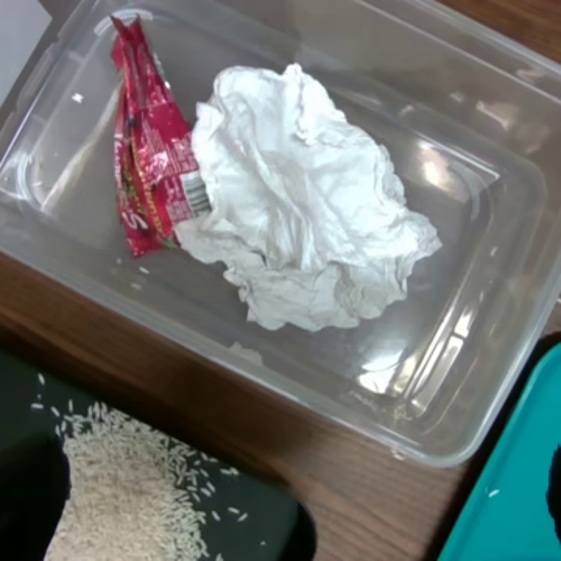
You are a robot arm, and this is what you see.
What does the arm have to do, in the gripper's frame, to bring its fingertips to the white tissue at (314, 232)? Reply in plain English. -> You'd move 0.2 cm right, 2.9 cm down and 20.0 cm forward.
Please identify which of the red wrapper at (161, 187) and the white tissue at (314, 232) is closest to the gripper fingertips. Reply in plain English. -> The white tissue.
